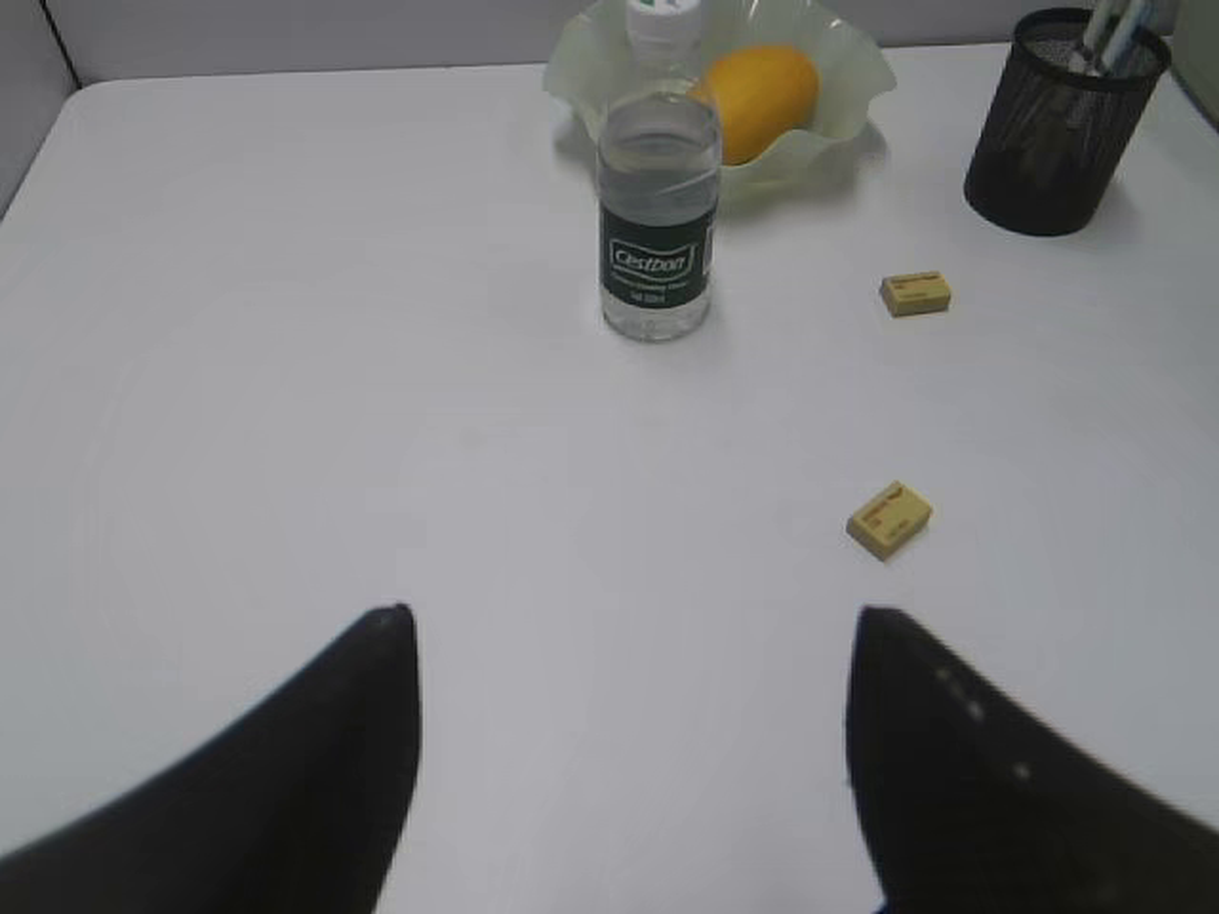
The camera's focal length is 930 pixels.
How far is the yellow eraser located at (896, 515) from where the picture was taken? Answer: 15.5 inches.
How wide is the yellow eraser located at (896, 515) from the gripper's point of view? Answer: 0.8 inches.
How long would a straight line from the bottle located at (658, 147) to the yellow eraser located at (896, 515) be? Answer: 7.4 inches.
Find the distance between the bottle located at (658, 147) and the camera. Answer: 16.0 inches.
